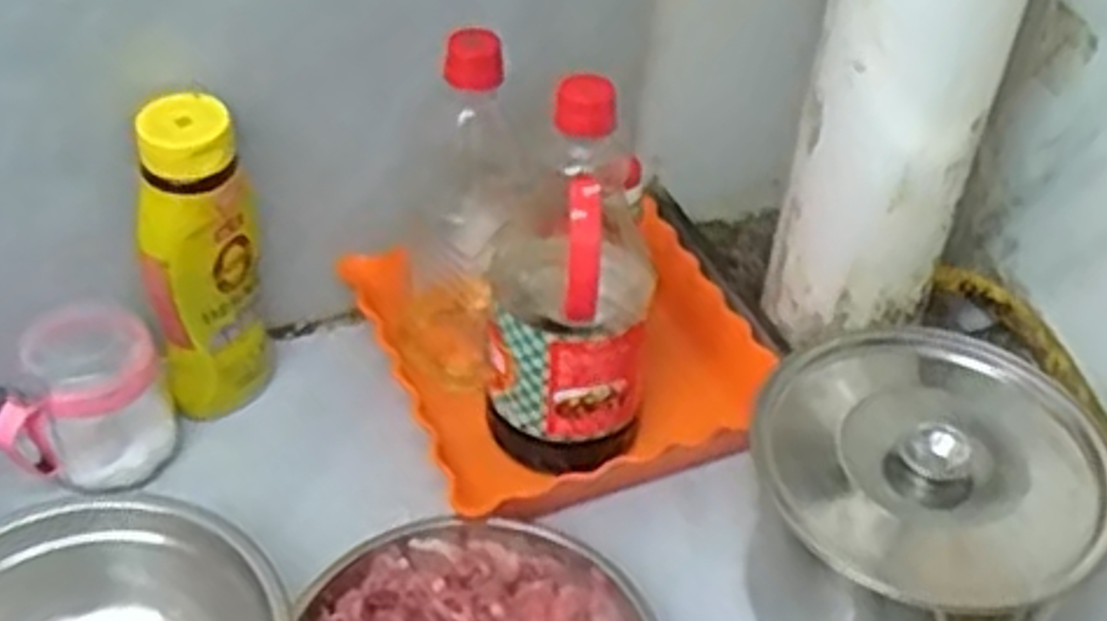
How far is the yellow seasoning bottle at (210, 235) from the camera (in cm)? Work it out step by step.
Opposite edges: (175, 92), (225, 415)
Actual size ≈ 20.6 cm
Size in pixels = √((225 - 175)² + (415 - 92)²) = 327 px
Focal length ≈ 1310 px
Depth = focal length · actual size / size in pixels = 1310 · 20.6 / 327 = 82.5 cm
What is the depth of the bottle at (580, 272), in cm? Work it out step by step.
Opposite edges: (580, 71), (566, 473)
Actual size ≈ 24.1 cm
Size in pixels = √((580 - 566)² + (473 - 71)²) = 402 px
Depth = focal length · actual size / size in pixels = 1310 · 24.1 / 402 = 78.5 cm
